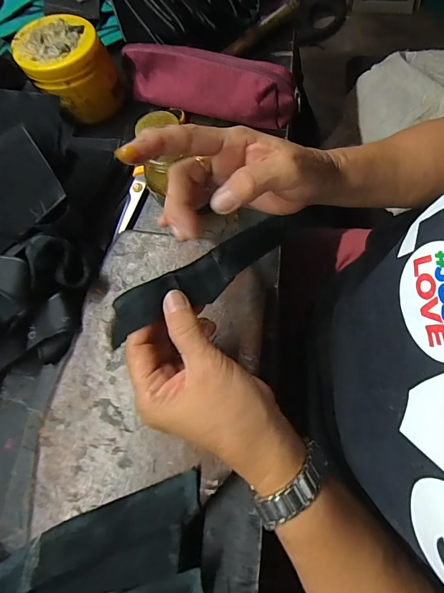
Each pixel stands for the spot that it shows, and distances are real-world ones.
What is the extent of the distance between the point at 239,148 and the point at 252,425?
7.08 inches

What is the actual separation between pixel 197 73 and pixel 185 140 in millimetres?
227

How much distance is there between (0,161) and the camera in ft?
1.099

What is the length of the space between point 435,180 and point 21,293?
38.1 cm

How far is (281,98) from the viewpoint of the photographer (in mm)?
375

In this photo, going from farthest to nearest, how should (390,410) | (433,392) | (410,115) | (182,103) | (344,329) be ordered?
(410,115), (182,103), (344,329), (390,410), (433,392)

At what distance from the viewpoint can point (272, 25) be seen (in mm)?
440

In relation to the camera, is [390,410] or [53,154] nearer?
[390,410]

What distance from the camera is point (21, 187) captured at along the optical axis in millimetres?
350

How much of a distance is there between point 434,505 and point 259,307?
192mm

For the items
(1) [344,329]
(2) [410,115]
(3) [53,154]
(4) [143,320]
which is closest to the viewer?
(4) [143,320]

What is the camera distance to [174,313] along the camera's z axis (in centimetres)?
26.0

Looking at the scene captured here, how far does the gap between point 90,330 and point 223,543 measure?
203mm

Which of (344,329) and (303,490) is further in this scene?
(344,329)

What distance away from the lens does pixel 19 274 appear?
34.6 cm

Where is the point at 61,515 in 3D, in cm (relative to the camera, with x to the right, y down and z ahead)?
(-11.3, 15.3, 33.0)

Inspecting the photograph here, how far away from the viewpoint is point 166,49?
38.6 cm

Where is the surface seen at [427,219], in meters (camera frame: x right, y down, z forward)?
(0.140, -0.053, 0.220)

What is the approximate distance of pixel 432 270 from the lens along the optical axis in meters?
0.207

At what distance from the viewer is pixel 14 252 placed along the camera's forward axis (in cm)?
35.9

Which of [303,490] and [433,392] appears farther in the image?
[303,490]

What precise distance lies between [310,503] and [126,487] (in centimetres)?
14.8

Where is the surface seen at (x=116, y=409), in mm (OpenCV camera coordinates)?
(-82, 85, 344)
